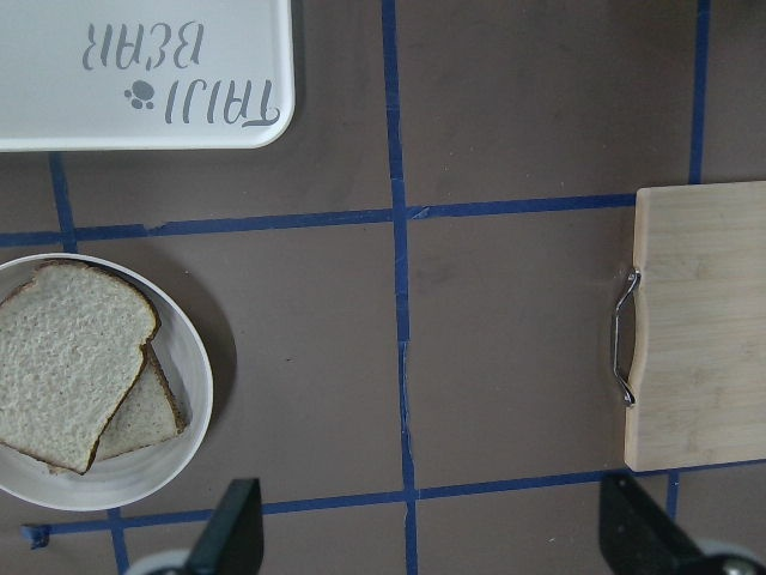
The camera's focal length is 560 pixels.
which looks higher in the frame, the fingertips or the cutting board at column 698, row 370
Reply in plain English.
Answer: The cutting board at column 698, row 370 is higher in the frame.
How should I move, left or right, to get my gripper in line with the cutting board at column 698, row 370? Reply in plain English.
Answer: From the hand's current position, the cutting board at column 698, row 370 is to the right.
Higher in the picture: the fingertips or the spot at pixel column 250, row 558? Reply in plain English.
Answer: The fingertips are higher in the picture.
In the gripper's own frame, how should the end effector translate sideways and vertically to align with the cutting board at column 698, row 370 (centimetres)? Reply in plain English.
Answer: In the gripper's frame, pointing the fingers straight at the cutting board at column 698, row 370 calls for a shift of 24.5 centimeters to the right and 4.4 centimeters down.
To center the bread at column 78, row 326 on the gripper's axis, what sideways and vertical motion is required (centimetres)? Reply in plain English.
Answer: Lining the jaws up with the bread at column 78, row 326 requires a translation of 22.8 centimeters to the left and 0.5 centimeters up.
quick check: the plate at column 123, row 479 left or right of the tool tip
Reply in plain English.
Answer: To grasp the plate at column 123, row 479, the jaws have to slide left.
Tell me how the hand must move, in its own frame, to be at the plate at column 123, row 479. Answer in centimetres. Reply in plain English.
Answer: The hand-frame displacement from the fingertips to the plate at column 123, row 479 is 21.8 centimeters to the left, 12.2 centimeters down and 26.2 centimeters forward.
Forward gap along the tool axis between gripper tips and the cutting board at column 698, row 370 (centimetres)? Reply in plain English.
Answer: Projected onto the approach axis, the distance from the fingertips to the cutting board at column 698, row 370 comes to 29.6 centimeters.
